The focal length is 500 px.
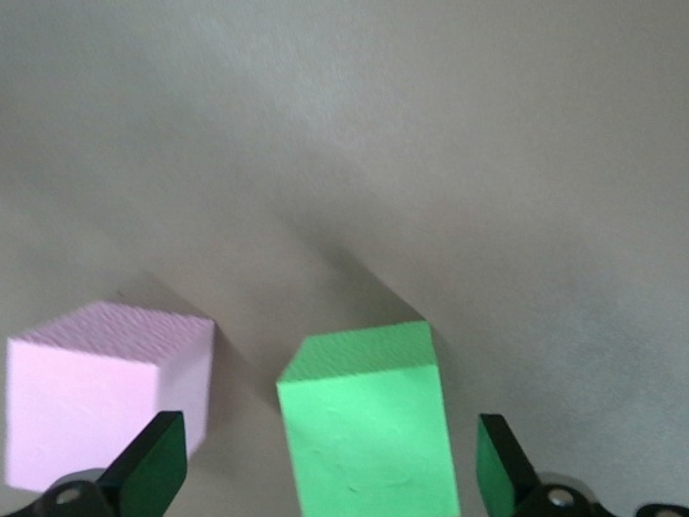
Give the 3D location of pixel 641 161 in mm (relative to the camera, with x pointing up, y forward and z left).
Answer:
(43, 216, -133)

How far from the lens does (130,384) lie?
19.4 centimetres

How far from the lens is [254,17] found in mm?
225

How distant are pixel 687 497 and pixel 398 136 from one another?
0.224 metres

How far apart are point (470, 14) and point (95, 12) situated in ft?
0.563

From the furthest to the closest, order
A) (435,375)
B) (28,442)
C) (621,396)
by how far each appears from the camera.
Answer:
(621,396) → (28,442) → (435,375)

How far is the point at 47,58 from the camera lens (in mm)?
238

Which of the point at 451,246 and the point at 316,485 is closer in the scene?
the point at 316,485

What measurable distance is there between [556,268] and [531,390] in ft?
0.196

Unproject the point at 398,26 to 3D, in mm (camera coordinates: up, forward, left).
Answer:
(103, 219, -24)

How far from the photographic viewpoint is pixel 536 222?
0.225 m

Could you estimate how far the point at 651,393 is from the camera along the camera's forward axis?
23.1cm

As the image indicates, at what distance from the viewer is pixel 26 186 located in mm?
249

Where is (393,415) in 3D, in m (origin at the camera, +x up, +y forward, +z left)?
(-0.052, 0.165, -0.016)

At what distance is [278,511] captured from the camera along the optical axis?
26.2cm

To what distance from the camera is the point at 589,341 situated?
0.756 ft

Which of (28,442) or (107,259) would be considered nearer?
(28,442)

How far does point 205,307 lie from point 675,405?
9.09 inches

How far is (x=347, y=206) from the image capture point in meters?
0.233

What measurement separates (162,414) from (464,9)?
0.651ft

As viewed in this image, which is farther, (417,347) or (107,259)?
(107,259)

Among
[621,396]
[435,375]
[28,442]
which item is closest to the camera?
[435,375]

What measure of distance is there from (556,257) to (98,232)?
22.0 cm
